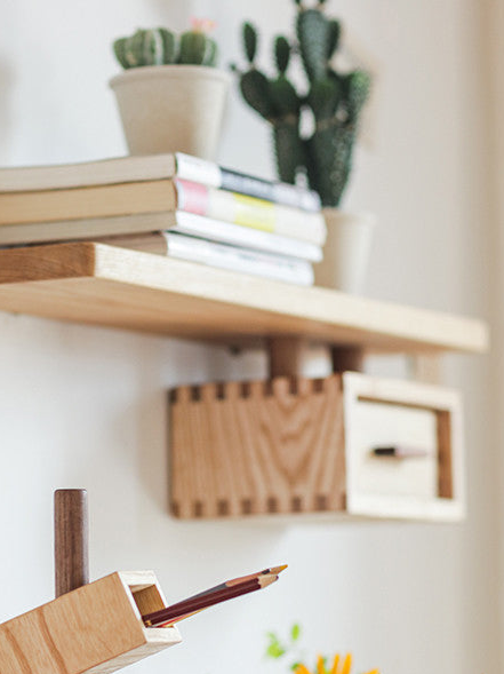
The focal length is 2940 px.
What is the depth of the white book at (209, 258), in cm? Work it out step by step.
Endpoints: (104, 238), (312, 282)
Physical size ~ 14.3 cm
Size in the image = sqrt((312 - 104)**2 + (282 - 238)**2) = 213 px
Depth = focal length * physical size / size in the image = 2940 * 14.3 / 213 = 197.4 cm
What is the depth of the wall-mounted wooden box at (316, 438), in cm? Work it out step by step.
Endpoints: (168, 446), (462, 448)
Physical size ~ 21.4 cm
Size in the image = sqrt((462 - 168)**2 + (448 - 446)**2) = 294 px
Depth = focal length * physical size / size in the image = 2940 * 21.4 / 294 = 214.0 cm
